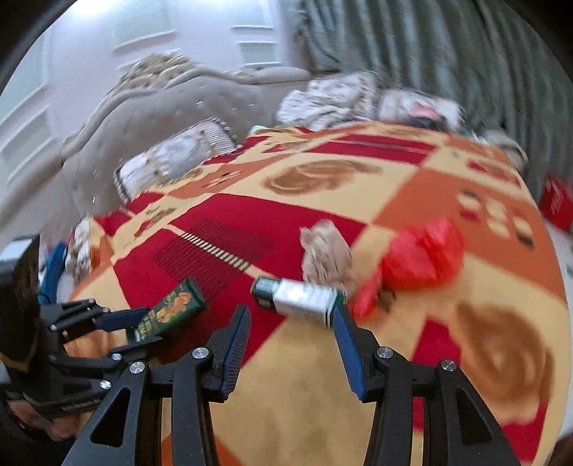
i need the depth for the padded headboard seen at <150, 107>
0.835 meters
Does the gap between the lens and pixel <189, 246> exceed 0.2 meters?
Yes
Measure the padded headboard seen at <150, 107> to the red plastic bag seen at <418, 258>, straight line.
1.365 meters
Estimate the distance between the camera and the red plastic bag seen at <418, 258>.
0.145 meters
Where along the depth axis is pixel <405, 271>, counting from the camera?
0.149 meters
